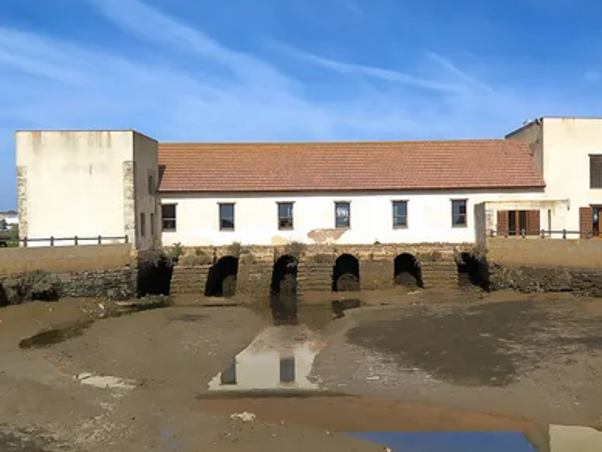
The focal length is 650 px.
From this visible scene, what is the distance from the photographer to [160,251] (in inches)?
1160

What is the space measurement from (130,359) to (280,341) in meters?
4.28

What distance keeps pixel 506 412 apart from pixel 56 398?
25.3 feet

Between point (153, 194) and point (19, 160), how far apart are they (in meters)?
5.76

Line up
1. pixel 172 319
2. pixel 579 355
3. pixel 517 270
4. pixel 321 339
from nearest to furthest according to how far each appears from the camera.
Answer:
pixel 579 355
pixel 321 339
pixel 172 319
pixel 517 270

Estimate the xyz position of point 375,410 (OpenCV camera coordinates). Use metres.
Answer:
(1.28, 3.16, 11.09)

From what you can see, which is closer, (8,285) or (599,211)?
(8,285)

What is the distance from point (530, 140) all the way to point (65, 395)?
25.7m

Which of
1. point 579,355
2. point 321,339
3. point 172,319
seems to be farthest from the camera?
point 172,319

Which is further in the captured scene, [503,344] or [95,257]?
[95,257]

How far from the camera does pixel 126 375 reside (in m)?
13.8

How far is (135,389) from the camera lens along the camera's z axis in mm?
12586

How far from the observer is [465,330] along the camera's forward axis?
688 inches

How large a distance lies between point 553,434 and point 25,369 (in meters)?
10.6

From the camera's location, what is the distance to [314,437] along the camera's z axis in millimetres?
9438

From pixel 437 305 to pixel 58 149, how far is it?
16.2m

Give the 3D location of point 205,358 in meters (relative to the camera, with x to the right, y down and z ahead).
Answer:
(-2.28, 3.16, 15.70)

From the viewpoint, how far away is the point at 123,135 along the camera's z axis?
88.3ft

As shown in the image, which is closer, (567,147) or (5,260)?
(5,260)

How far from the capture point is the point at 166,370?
14327mm

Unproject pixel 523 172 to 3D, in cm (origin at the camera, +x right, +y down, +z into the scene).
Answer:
(1044, -250, 2988)

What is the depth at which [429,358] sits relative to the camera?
14.8 metres

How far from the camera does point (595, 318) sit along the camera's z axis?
58.8ft
